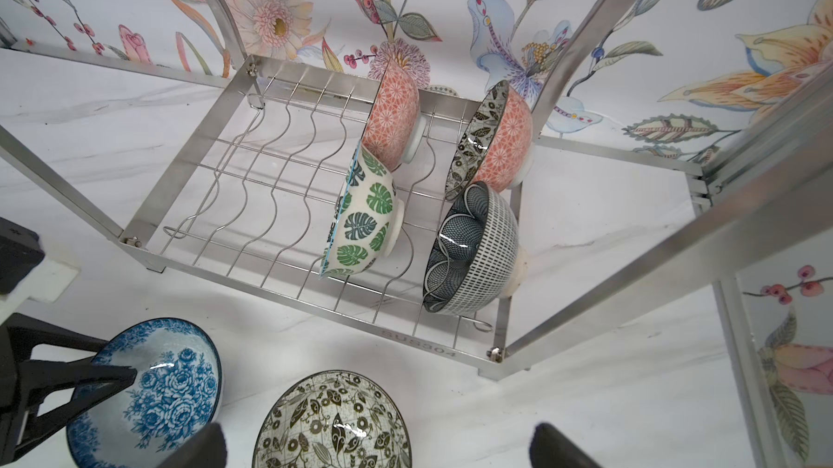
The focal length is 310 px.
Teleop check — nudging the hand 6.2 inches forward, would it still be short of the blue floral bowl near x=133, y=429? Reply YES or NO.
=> NO.
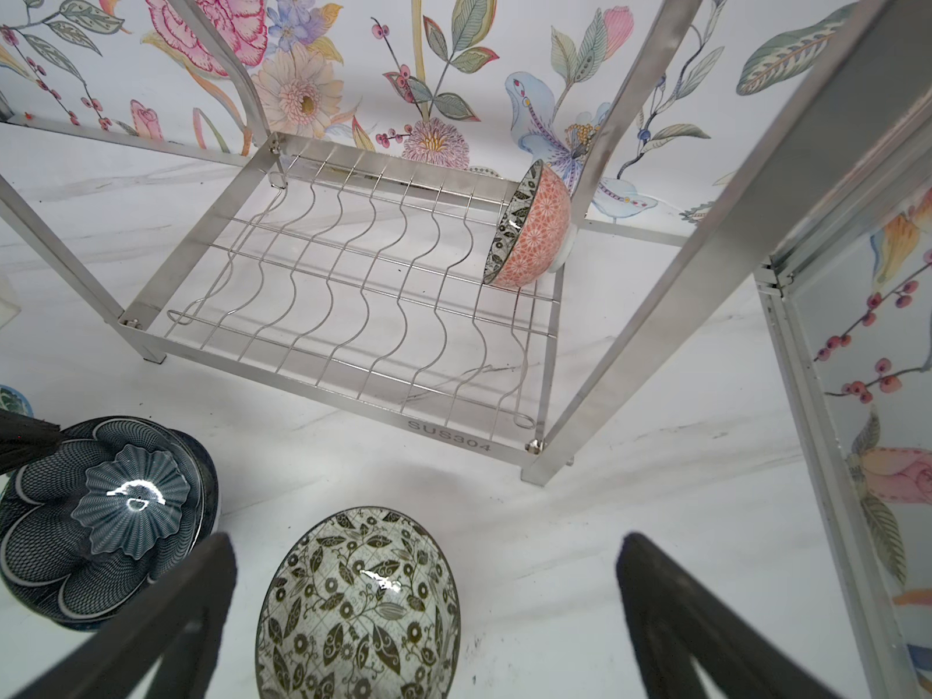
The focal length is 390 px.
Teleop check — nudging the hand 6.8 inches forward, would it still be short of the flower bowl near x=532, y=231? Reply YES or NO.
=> YES.
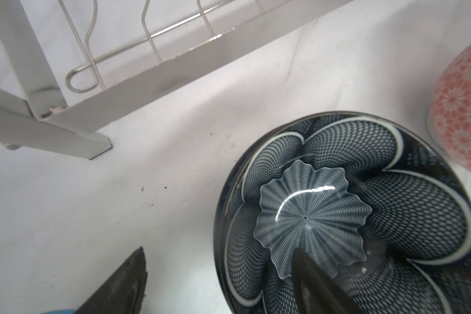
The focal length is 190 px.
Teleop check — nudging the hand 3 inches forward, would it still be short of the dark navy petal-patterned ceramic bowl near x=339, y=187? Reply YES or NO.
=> NO.
